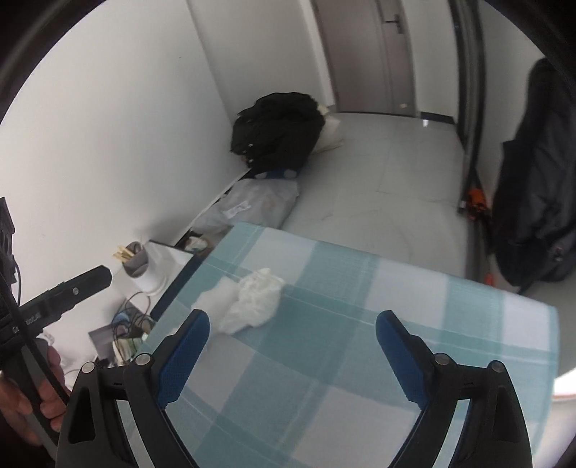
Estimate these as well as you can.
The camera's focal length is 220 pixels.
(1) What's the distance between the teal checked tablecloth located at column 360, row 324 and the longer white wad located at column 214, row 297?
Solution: Best guess: 13.0cm.
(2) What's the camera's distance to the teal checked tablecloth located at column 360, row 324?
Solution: The camera is 17.6cm from the teal checked tablecloth located at column 360, row 324.
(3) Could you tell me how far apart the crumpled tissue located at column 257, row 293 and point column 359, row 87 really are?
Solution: They're about 230.7cm apart.
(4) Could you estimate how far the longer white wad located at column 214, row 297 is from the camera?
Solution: Approximately 18.9cm.
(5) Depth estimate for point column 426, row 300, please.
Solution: Maybe 17.2cm.
